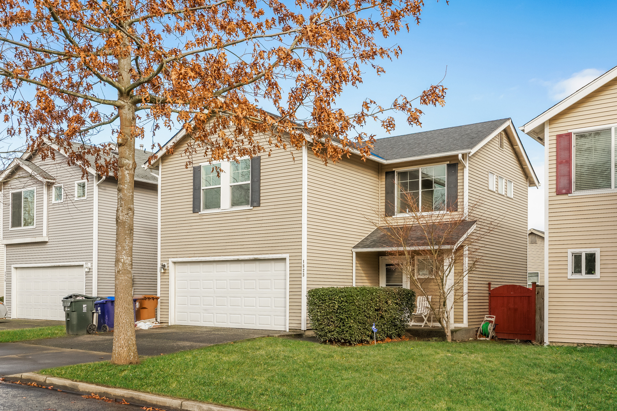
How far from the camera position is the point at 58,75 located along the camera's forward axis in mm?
11102

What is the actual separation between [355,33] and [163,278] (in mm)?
11306

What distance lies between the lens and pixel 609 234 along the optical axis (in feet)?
42.1

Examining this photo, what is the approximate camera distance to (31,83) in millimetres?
9961

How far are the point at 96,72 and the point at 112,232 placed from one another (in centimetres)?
1298

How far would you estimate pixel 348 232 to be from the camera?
56.0ft

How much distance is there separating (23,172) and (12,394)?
17.5 m

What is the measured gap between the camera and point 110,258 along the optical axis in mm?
21250

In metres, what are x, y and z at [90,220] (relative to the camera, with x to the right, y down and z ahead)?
(-8.29, 0.55, 21.03)

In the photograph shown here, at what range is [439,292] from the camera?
15.9m

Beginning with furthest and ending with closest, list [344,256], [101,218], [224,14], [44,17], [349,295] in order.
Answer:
1. [101,218]
2. [344,256]
3. [349,295]
4. [224,14]
5. [44,17]

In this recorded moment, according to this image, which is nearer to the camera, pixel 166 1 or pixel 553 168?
pixel 166 1

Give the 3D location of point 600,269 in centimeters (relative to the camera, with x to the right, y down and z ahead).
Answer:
(678, 150, 1288)

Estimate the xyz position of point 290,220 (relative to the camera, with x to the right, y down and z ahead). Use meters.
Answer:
(-0.50, 0.41, 15.64)

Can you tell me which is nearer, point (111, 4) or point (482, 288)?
point (111, 4)

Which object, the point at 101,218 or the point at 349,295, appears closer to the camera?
the point at 349,295

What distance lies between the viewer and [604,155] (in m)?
13.1

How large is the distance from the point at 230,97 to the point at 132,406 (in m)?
5.51

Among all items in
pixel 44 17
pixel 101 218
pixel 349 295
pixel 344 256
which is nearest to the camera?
pixel 44 17

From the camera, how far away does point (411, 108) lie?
33.9ft

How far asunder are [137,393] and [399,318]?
786 centimetres

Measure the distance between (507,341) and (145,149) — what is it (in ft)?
60.7

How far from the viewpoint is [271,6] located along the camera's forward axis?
11.3 metres
